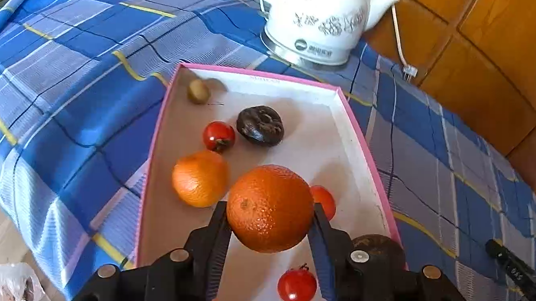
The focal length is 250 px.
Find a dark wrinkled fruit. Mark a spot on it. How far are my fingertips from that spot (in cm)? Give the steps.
Where the fingertips would meet: pixel (267, 208), depth ≈ 13.1 cm
Dark wrinkled fruit: pixel (260, 124), depth ≈ 21.2 cm
Forward = object depth - fingertip depth = 21.2 - 13.1 = 8.1 cm
Right of the fingertips ≈ -0.7 cm
Down from the fingertips ≈ -5.1 cm
Total distance = √(forward² + right² + down²) = √(8.1² + (-0.7)² + (-5.1)²) = 9.6 cm
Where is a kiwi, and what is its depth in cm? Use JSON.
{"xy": [199, 90], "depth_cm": 23.1}
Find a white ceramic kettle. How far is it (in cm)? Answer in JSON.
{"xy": [320, 8], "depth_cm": 28.9}
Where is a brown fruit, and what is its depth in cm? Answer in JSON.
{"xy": [377, 247], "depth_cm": 16.0}
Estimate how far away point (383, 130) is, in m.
0.303
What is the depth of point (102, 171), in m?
0.156
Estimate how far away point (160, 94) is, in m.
0.226
